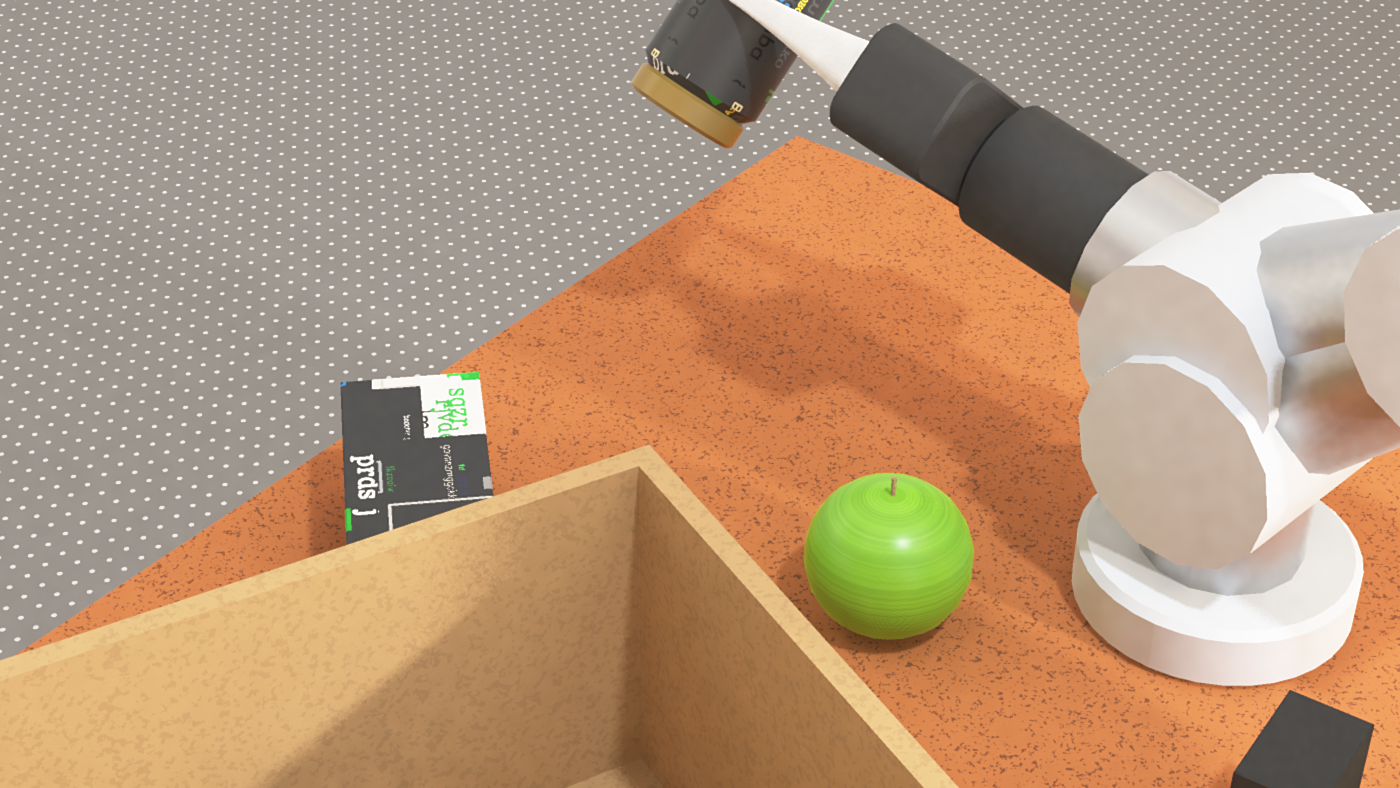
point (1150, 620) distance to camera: 1124mm
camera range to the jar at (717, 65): 1218mm
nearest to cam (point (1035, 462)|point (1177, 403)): point (1177, 403)
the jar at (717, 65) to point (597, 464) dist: 304mm
